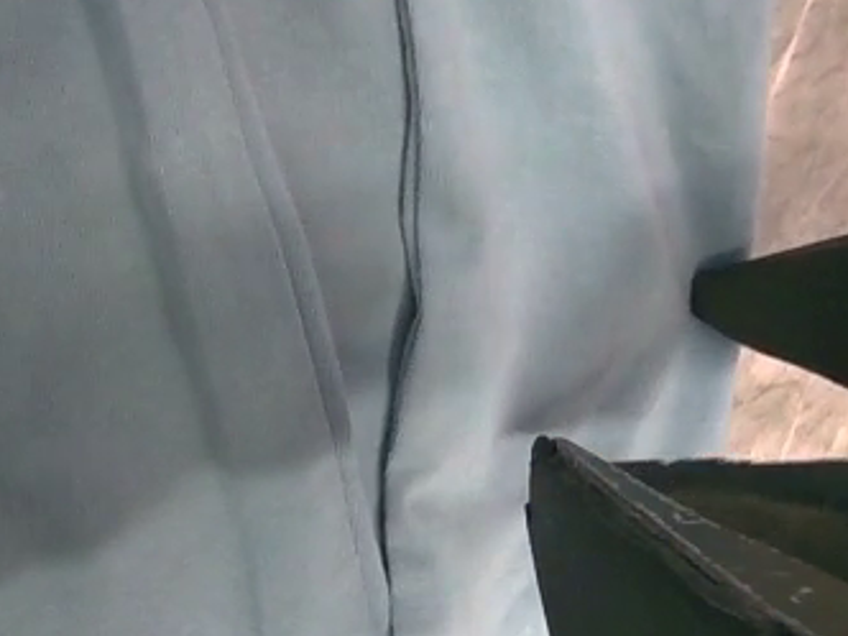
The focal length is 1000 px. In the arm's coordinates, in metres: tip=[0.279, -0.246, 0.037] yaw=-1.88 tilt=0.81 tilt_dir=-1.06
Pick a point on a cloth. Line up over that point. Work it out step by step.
Cloth: at (233, 111)
Where the gripper would land: (149, 397)
Offset right in the image ~ 0.016 m
Offset up in the image ~ 0.047 m
Image right, in the arm's axes = (cos(yaw), sin(yaw)) = (cos(-1.88), sin(-1.88)) = (-0.304, -0.953)
Image up, in the arm's axes = (-sin(yaw), cos(yaw)) = (0.953, -0.304)
Move = offset right * image right + offset up * image up = 0.016 * (-0.304, -0.953) + 0.047 * (0.953, -0.304) = (0.040, -0.030) m
New position = tip + move = (0.279, -0.246) + (0.040, -0.030) = (0.319, -0.276) m
Distance to move = sqrt(0.040**2 + (-0.030)**2) = 0.050 m
Lined up before moving (within 0.02 m)? 0.050 >= 0.02, so no
